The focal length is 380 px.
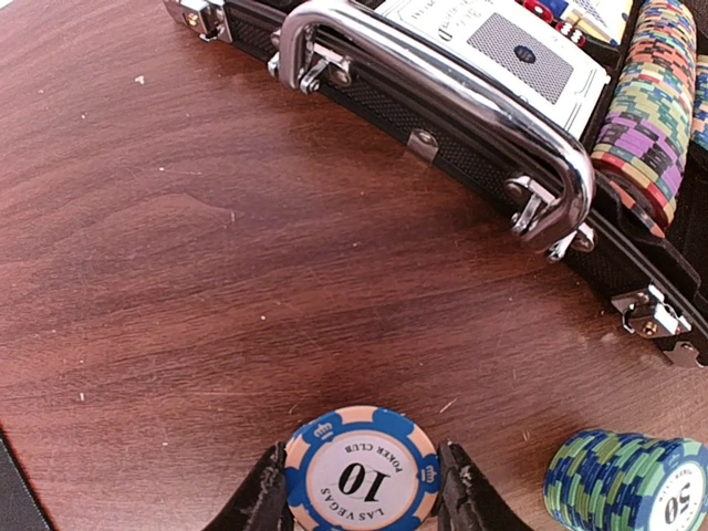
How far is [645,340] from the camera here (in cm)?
12.3

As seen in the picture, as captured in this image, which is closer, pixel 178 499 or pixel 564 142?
pixel 564 142

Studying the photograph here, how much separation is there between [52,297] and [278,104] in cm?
11.8

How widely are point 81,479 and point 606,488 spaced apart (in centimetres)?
17.8

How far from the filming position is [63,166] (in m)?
0.125

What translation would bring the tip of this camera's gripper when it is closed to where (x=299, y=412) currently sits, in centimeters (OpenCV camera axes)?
(-2.0, -0.8, 1.8)

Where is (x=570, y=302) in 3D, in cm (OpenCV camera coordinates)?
(7.9, 1.5, 12.5)

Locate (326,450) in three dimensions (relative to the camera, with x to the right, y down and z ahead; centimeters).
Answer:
(-0.8, 4.4, 8.1)

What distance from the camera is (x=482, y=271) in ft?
0.411

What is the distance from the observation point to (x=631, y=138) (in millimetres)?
100

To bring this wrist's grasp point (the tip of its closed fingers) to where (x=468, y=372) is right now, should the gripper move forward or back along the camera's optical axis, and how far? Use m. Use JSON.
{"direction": "forward", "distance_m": 0.025}

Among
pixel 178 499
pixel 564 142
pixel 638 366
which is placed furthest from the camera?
pixel 638 366

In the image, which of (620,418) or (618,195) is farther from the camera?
(620,418)

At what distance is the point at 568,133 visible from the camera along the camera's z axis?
79 millimetres

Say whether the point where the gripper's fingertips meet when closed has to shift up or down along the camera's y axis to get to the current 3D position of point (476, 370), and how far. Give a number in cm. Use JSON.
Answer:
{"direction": "up", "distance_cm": 1.9}

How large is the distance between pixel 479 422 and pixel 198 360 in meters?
0.095

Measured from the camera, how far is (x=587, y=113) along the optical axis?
0.385ft

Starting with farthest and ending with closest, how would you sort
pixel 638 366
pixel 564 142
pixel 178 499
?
pixel 638 366
pixel 178 499
pixel 564 142

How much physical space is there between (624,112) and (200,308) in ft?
0.548

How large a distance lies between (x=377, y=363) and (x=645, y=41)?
191 millimetres

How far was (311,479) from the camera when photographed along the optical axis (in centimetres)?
7.8

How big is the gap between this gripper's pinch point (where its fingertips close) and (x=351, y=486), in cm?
1.4

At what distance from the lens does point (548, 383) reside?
117mm

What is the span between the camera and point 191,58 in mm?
141

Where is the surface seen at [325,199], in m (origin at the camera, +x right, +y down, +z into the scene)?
(-0.012, -0.022, 0.128)

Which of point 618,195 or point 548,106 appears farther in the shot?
point 548,106

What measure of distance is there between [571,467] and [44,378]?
0.636ft
